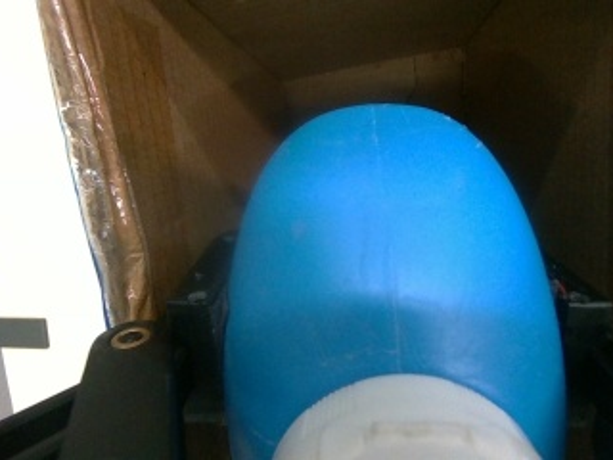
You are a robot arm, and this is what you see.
what is distance of the surface at x=131, y=123 to the camera
(Unit: centimeters) No need to be exact. Leave out the unit.
7
Tell me the distance from the viewpoint to the surface at x=272, y=39. (Unit: centimeters) No need to be exact. Leave out the unit.
14
Please tell me the depth of the surface at x=535, y=207 as seen from the camera. (Unit: centimeters) No need to be exact. Leave out the unit.
12
What's the camera's distance to the surface at x=113, y=27 (centimeters)? No need to be exact. Leave out the unit.
7
What depth would a depth sensor at the camera report for the surface at x=66, y=186 (centimeters)? No need to be exact. Leave out the unit.
26
I need to know which of the surface at x=12, y=177 and the surface at x=531, y=92 is farther from the camera.
surface at x=12, y=177
What's the spatial distance between the surface at x=272, y=39 and the surface at x=535, y=207 (centimeters)? No need to be exact. Leave out the unit.
10
